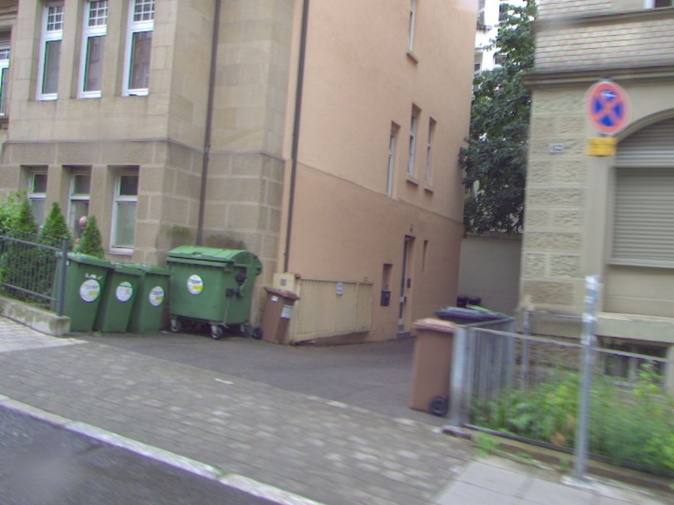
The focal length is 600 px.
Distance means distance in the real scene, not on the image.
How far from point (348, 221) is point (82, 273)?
6397 mm

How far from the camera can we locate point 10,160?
1233 cm

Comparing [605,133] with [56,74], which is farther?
[56,74]

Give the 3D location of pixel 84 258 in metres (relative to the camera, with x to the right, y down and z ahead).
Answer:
(-3.45, 0.09, 8.68)

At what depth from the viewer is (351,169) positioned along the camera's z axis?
45.7 ft

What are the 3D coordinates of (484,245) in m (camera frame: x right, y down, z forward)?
(7.12, -0.33, 28.53)

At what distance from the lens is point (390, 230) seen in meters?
15.9

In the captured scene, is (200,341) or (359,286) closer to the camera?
(200,341)

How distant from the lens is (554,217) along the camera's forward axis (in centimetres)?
846

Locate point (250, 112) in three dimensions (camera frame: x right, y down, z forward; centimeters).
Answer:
(-153, -242, 1113)

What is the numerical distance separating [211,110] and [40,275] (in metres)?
4.16

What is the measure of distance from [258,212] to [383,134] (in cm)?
561

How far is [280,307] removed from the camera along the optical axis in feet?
35.0

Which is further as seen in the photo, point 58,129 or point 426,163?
point 426,163

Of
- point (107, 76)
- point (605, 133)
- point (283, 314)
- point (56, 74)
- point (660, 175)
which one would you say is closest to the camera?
point (605, 133)

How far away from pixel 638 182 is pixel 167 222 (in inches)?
299

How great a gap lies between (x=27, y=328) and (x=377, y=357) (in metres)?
5.76

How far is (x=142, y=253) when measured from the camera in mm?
10670

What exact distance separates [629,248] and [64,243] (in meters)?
8.22

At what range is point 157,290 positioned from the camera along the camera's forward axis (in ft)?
32.5

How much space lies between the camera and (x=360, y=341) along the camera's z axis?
14.6m

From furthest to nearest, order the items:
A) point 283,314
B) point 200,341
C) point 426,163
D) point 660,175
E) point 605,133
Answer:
point 426,163 → point 283,314 → point 200,341 → point 660,175 → point 605,133

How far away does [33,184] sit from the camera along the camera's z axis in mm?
12389
